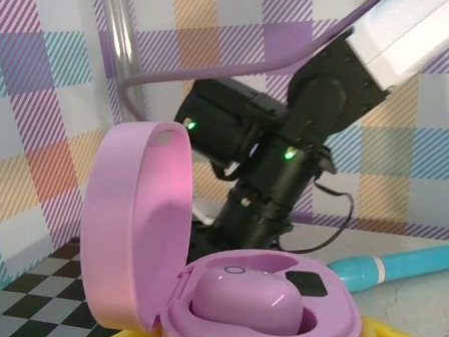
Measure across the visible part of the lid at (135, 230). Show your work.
Actual size ≈ 3.5 cm
Edges: (129, 329), (142, 123)
Apparent size = √((142 - 129)² + (329 - 123)²) = 206 px
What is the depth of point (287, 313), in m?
0.069
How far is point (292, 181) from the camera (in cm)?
32.9
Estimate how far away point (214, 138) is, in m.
0.328
